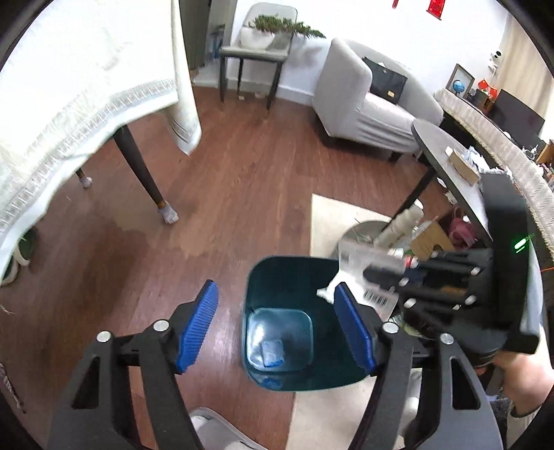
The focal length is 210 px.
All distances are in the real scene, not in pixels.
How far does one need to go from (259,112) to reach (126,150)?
3.597 feet

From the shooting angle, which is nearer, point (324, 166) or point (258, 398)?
point (258, 398)

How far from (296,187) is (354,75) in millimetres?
615

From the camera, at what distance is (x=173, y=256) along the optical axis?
24.11 inches

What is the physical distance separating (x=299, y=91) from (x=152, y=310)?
173.4 cm

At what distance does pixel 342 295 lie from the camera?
0.106 metres

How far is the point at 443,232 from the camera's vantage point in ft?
0.895

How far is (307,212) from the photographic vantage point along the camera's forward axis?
2.704ft

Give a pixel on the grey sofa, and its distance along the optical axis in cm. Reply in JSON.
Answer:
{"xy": [364, 100], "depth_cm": 85.0}

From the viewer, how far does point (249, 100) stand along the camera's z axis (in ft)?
4.554

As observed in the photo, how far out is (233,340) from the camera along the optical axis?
0.508 meters

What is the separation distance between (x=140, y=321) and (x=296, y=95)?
177.5 centimetres

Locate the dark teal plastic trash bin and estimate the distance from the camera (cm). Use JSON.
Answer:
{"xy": [287, 277], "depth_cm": 43.5}

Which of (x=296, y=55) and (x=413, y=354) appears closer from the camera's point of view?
(x=413, y=354)

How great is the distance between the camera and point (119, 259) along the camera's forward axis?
55.6cm

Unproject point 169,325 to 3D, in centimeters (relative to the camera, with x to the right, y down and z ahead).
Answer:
(-4.7, 4.2, 7.9)

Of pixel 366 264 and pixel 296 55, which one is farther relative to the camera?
pixel 296 55

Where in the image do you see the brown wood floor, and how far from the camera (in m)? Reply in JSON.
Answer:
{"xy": [242, 166], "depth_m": 0.909}

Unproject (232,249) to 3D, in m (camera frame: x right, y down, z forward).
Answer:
(-0.137, 0.065, 0.670)

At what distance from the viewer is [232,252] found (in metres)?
0.663
